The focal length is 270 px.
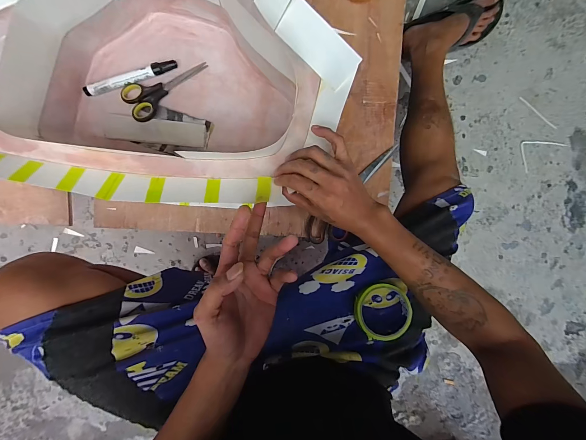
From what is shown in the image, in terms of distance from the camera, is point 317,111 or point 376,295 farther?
point 376,295

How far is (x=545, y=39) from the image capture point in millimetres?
751

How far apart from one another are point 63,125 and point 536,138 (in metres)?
1.117

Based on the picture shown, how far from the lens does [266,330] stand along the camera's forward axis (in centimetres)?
31.2

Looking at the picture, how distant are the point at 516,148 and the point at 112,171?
0.982 metres

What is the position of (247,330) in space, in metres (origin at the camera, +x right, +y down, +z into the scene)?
(-0.052, 0.126, 0.305)

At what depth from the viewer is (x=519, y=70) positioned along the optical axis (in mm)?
752

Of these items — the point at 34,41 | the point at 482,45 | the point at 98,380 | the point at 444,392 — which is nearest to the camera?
the point at 34,41

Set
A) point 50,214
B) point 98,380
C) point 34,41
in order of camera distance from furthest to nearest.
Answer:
point 50,214 → point 98,380 → point 34,41

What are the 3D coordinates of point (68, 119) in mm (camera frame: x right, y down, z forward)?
(-338, -151, 405)

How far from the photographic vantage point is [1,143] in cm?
34.4

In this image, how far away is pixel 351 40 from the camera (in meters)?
0.491

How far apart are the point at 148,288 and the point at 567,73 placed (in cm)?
118.2

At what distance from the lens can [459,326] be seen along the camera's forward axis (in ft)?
1.134

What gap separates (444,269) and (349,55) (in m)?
0.303

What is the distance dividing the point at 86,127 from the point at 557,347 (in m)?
1.337

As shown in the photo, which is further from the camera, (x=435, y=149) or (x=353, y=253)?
(x=435, y=149)

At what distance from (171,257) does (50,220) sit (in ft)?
0.970

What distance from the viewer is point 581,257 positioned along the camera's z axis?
80.9cm

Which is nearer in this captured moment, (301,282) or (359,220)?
(359,220)

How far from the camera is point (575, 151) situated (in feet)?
2.547

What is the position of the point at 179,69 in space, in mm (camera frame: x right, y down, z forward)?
(-179, -237, 425)

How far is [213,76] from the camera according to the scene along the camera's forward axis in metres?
0.430
